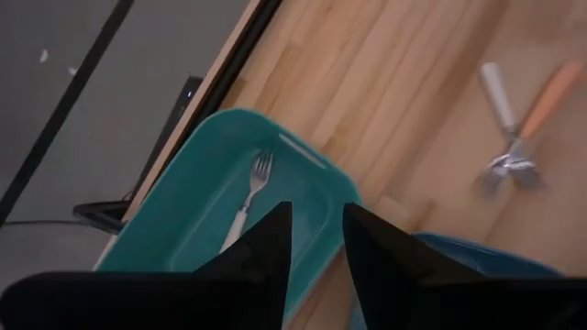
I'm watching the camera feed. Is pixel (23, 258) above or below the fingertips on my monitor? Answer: below
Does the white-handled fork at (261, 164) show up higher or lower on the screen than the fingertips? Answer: higher
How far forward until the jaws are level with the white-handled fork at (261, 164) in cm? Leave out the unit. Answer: 27.7
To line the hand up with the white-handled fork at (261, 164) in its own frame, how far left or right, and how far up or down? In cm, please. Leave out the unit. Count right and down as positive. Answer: [-5.6, 7.6]
